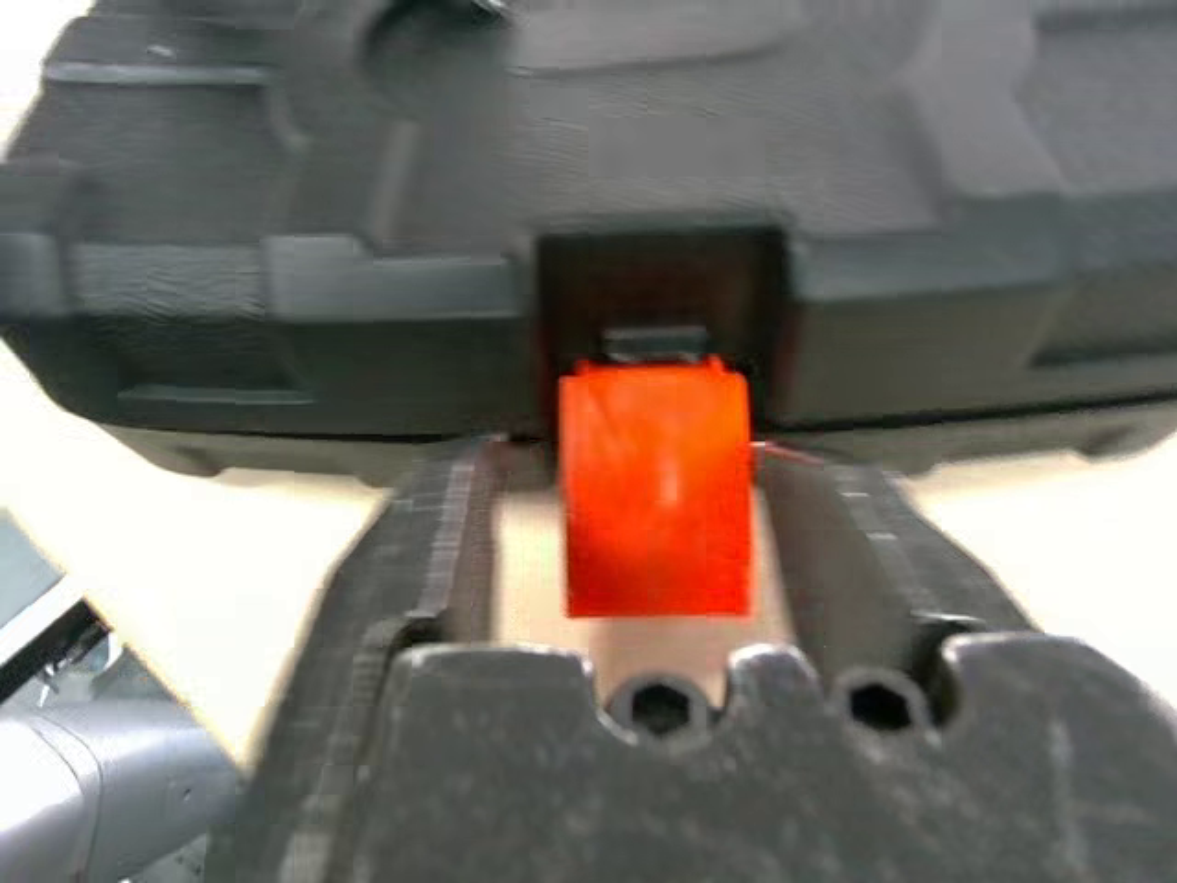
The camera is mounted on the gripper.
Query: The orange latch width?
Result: approx. 2.7 cm
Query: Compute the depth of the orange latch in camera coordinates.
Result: approx. 10.5 cm
